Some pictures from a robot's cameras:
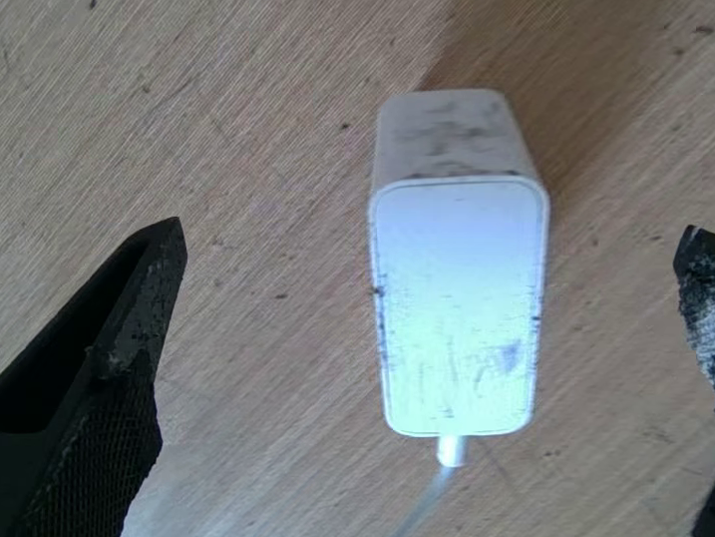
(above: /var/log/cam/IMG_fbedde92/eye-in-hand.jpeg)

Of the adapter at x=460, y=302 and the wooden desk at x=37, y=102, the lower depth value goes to the adapter.
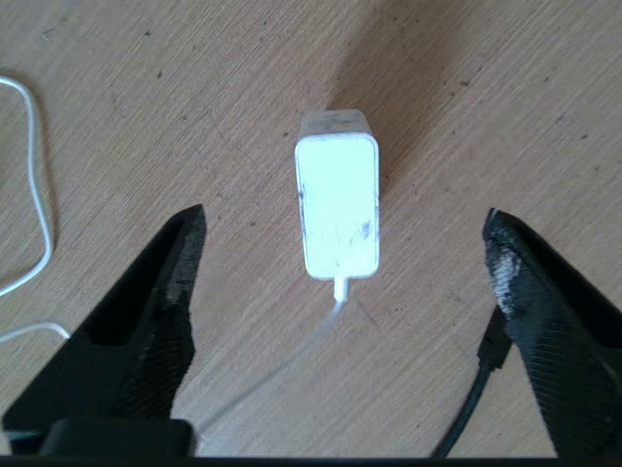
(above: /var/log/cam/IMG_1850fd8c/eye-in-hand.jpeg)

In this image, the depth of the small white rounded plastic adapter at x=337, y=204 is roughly 151 mm.
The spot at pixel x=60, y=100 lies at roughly 203 mm from the camera.
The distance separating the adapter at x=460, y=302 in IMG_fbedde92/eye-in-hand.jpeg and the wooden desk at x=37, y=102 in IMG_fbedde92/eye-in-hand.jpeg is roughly 118 mm.
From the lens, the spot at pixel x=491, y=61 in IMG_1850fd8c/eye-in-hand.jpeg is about 188 mm away.
